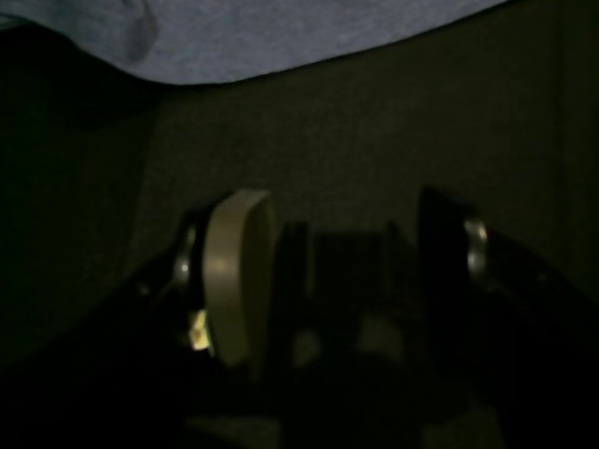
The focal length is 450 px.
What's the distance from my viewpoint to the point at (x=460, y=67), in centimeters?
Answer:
23.3
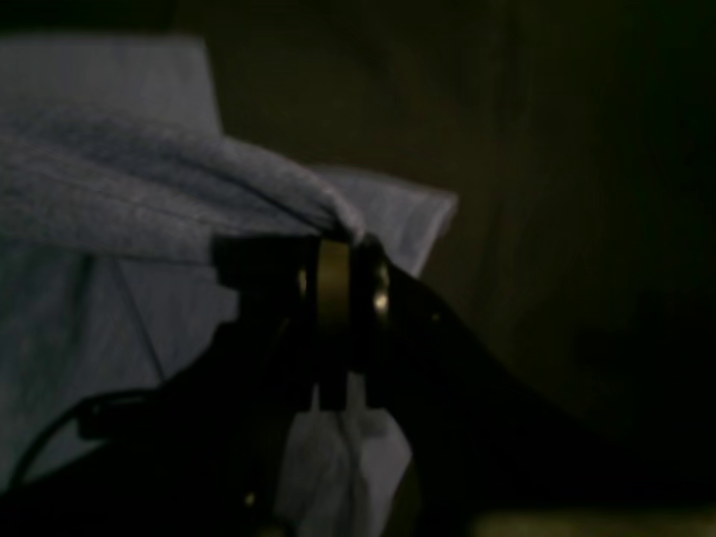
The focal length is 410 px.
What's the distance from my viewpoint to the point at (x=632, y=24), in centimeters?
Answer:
37.0
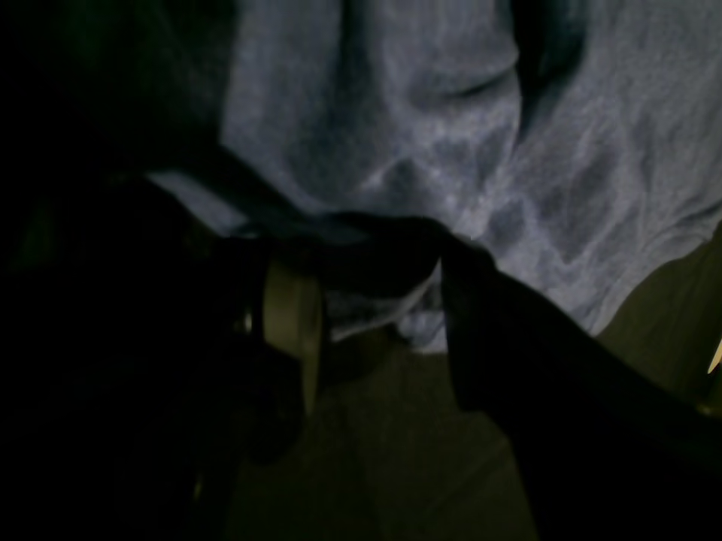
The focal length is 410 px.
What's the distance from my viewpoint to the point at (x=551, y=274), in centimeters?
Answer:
17.4
